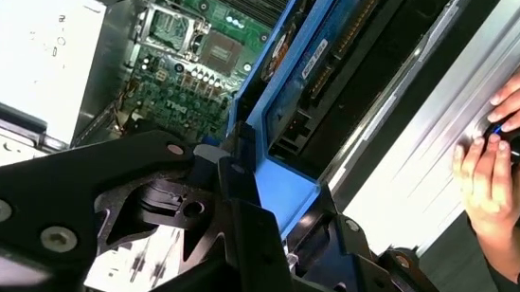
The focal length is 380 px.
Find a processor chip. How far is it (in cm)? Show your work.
Position in the image: (221, 53)
Edge pixels: (204, 45), (237, 61)
Apparent span = √((237 - 204)² + (61 - 45)²) = 37 px
Actual span ≈ 4.1 cm
Distance = focal length × actual span / apparent span = 380 × 4.1 / 37 = 42.1 cm
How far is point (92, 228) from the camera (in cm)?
7.2
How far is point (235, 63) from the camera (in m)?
0.442
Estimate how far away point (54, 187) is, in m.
0.076
